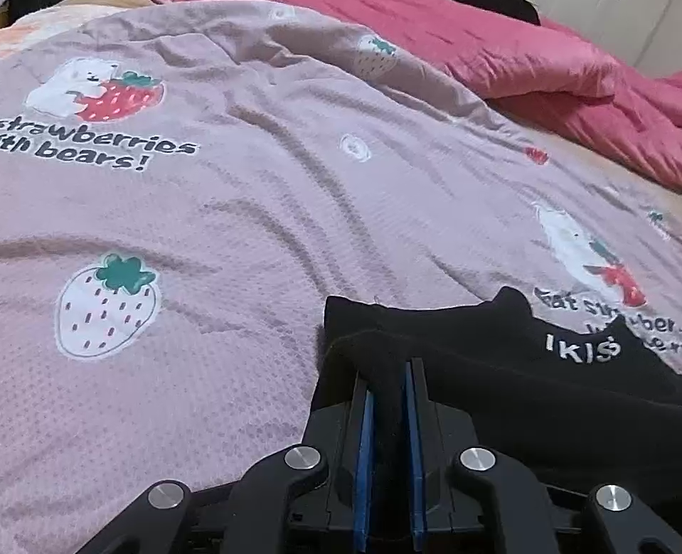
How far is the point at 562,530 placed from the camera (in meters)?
0.062

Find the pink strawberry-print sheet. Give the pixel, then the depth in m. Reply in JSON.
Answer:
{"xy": [175, 243], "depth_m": 0.270}

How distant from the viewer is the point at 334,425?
0.094m

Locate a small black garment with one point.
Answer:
[537,385]

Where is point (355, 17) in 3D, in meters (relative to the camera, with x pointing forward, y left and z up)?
(0.629, -0.014, 0.425)

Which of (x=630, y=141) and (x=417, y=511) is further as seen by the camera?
(x=630, y=141)

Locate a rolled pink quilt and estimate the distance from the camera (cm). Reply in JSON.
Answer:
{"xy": [566, 51], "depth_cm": 72.5}

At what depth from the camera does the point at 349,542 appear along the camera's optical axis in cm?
6.5

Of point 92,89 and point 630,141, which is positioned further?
point 630,141

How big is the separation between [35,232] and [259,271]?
0.508ft

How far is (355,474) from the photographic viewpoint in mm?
78

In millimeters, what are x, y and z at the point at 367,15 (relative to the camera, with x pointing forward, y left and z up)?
(639, -34, 437)

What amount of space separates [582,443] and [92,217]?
30.1 cm

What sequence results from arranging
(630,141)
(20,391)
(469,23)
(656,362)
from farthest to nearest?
1. (630,141)
2. (469,23)
3. (656,362)
4. (20,391)

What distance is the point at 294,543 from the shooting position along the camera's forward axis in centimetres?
6.6

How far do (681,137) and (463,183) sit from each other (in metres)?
0.978

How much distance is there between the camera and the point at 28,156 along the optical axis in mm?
277

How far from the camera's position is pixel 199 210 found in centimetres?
29.6

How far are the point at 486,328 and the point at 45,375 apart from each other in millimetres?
279

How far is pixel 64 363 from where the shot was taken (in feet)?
0.628
